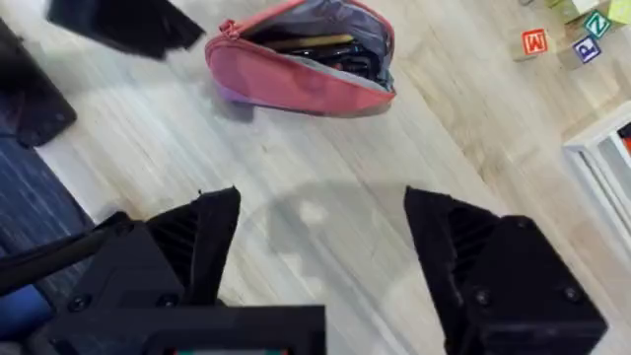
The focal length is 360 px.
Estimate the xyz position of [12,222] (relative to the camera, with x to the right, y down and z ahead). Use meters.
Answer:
(-1.146, 0.186, 1.342)

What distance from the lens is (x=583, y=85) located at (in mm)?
493

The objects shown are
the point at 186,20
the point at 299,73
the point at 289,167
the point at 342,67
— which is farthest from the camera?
the point at 289,167

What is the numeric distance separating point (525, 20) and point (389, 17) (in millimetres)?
186

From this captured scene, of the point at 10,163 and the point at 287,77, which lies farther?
the point at 10,163

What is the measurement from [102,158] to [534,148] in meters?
0.581

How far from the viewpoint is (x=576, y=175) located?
1.627 feet

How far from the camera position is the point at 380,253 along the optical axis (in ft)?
1.610

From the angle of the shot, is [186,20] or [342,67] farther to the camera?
[342,67]

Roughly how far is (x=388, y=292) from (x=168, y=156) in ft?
1.144

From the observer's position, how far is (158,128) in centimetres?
47.5

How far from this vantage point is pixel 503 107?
49.0cm

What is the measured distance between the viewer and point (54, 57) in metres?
0.468

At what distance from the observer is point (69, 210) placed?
1343mm

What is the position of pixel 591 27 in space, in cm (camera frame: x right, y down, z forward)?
(34.7, -18.6, 46.1)

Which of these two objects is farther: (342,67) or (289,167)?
(289,167)

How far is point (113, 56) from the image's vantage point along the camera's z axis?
47.0cm

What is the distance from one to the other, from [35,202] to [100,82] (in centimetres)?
118.3

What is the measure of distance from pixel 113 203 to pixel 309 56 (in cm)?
31.9

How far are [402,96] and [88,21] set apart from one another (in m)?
0.375

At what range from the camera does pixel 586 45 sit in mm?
460

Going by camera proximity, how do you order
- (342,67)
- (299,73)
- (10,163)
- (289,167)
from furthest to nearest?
1. (10,163)
2. (289,167)
3. (342,67)
4. (299,73)

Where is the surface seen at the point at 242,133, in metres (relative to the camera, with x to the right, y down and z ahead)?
(-0.103, -0.052, 0.479)
